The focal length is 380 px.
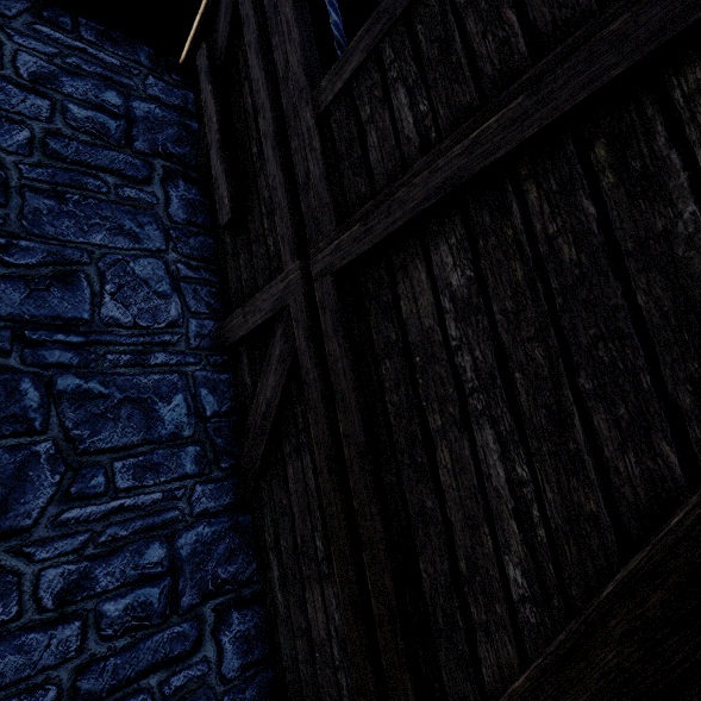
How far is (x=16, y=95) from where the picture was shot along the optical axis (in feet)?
9.43

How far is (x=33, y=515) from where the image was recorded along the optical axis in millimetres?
2265

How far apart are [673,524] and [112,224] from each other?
12.2 feet

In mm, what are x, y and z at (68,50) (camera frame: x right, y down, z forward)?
(-2309, -2451, 3227)

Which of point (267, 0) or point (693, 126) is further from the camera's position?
point (267, 0)

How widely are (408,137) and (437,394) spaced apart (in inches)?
47.2

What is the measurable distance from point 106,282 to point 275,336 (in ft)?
4.59

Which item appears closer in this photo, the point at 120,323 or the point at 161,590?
the point at 161,590

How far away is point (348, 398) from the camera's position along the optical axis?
2.05 m

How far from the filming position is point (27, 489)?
2284mm

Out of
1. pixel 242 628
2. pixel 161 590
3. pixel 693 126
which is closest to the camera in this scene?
pixel 693 126

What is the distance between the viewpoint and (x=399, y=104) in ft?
6.04

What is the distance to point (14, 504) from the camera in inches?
87.8

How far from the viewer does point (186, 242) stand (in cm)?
341

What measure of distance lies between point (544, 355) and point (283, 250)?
68.7 inches

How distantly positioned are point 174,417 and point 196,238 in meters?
1.62

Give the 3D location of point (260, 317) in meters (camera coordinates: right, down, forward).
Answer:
(-0.65, -0.23, 2.76)

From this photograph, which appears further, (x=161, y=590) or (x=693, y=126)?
(x=161, y=590)

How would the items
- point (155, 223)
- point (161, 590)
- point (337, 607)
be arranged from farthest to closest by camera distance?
point (155, 223) > point (161, 590) > point (337, 607)

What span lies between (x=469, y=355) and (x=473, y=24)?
132 cm

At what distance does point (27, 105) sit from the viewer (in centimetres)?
291

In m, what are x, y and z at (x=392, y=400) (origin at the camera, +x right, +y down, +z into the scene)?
(0.21, 0.26, 1.93)

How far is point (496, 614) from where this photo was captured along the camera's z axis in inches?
59.3
